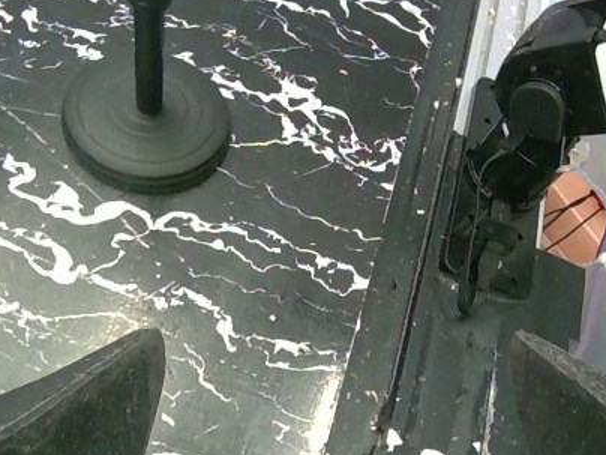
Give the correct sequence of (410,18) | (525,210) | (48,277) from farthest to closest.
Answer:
(410,18) > (525,210) > (48,277)

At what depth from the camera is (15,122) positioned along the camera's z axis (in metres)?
0.40

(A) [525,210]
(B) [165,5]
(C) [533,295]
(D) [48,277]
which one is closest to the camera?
(B) [165,5]

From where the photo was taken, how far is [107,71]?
1.350ft

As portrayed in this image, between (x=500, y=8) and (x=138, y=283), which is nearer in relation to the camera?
(x=138, y=283)

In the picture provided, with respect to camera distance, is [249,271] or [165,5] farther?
[249,271]

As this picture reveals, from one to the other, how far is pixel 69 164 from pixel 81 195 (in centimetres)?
2.5

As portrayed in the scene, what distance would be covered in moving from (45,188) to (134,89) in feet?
0.29

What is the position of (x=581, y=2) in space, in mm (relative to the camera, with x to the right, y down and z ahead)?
(170, -137, 356)

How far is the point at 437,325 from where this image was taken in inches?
15.58

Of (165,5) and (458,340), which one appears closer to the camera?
(165,5)

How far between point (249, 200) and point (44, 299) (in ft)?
0.47

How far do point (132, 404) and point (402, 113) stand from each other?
0.39 metres

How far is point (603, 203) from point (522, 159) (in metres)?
0.14

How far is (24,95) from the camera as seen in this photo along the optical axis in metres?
0.41

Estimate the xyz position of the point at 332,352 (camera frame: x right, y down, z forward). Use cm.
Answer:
(1.9, 7.8, 36.5)

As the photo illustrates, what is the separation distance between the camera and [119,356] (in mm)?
122

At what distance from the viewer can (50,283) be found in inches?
13.73

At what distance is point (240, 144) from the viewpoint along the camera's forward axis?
0.43 metres

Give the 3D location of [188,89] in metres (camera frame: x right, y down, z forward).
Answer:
(-0.078, -0.094, 0.417)

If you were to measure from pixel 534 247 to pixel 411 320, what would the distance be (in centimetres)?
12.1

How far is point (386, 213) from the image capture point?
16.82 inches

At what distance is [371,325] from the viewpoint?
1.261 ft
